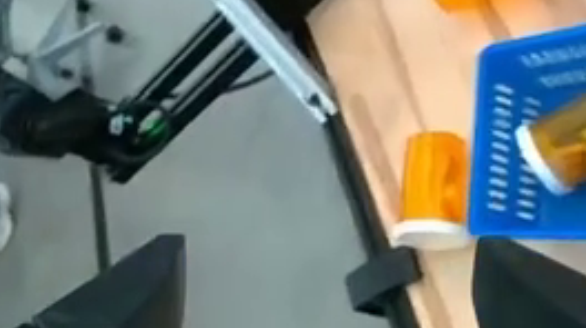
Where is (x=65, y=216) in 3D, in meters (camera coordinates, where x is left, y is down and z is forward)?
(0.820, 0.186, 2.565)

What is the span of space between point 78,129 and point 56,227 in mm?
2027

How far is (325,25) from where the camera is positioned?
0.607 meters

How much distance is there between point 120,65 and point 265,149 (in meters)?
0.931

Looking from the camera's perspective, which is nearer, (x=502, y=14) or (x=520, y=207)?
(x=520, y=207)

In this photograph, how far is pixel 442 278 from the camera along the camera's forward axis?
0.467 meters

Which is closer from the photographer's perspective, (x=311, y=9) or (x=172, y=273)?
(x=172, y=273)

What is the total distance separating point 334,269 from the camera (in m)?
1.595

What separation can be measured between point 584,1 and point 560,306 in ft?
1.347

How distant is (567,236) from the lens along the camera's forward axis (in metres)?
0.363

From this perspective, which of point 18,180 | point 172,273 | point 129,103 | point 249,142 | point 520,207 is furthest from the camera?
point 18,180

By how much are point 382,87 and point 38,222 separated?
94.49 inches

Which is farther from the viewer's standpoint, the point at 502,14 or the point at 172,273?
the point at 502,14

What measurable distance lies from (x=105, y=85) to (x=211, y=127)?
28.52 inches

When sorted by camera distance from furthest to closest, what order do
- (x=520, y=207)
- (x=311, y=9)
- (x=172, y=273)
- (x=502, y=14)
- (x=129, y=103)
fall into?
(x=129, y=103) > (x=311, y=9) > (x=502, y=14) > (x=520, y=207) > (x=172, y=273)

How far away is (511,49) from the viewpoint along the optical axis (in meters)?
0.411

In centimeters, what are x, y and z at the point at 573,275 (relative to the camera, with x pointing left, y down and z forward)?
(-3.5, 1.4, 9.1)

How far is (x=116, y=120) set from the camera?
0.721m

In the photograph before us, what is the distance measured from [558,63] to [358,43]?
19.7 centimetres

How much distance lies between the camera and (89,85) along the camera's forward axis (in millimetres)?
2685

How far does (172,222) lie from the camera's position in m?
2.078

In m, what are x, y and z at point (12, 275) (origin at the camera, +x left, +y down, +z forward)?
(1.086, 0.431, 2.746)

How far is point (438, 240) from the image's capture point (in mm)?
447
